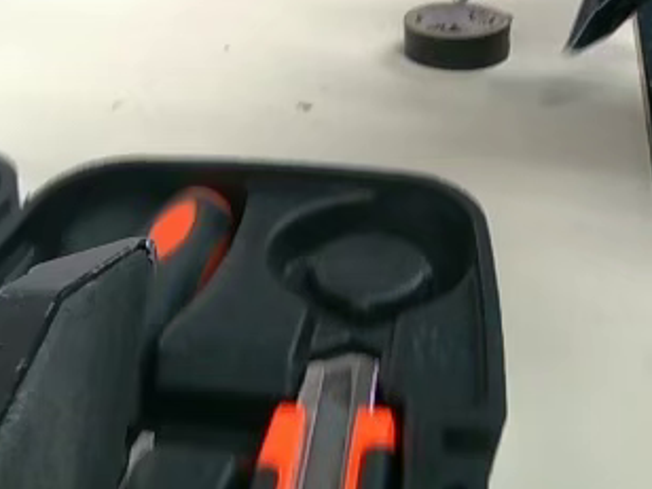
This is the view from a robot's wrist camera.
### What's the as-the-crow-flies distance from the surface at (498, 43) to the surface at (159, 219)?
About 0.212 m.

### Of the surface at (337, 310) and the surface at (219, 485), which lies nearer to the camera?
The surface at (219, 485).

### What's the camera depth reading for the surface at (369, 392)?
About 0.198 m.

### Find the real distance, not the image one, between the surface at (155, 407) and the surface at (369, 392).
About 0.051 m.

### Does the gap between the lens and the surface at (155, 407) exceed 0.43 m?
No.

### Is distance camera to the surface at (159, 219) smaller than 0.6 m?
Yes.

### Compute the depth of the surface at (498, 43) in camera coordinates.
About 0.396 m.

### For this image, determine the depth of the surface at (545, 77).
About 0.392 m.

